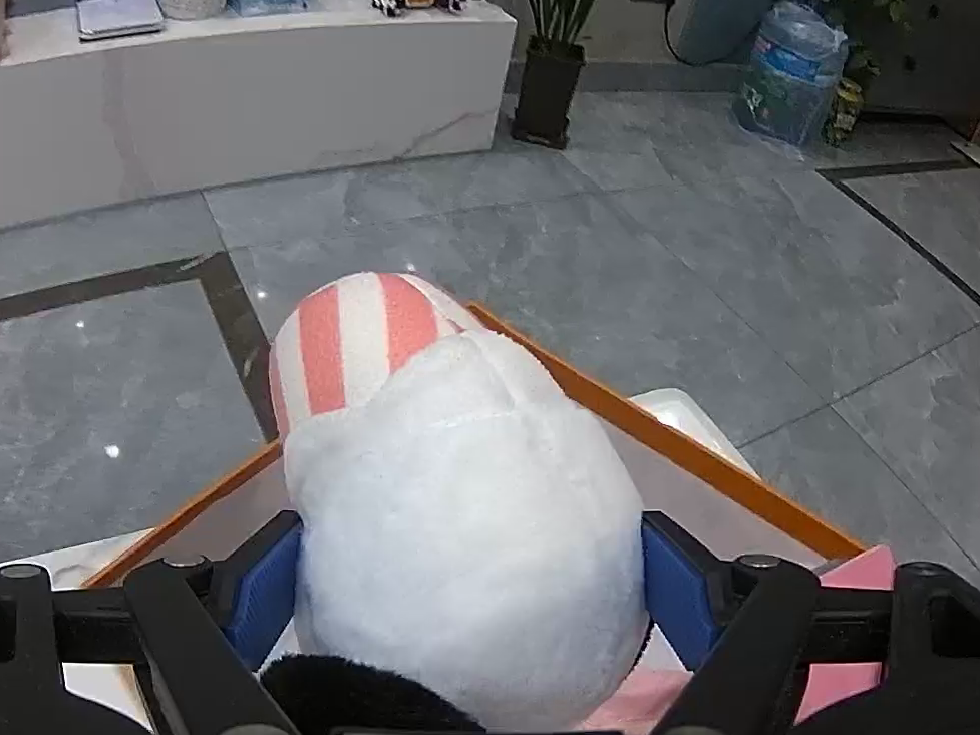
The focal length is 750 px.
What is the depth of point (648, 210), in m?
1.523
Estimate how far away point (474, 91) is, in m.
1.460
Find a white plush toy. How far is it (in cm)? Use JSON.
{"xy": [469, 509], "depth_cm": 11.6}
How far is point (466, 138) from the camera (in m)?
1.536
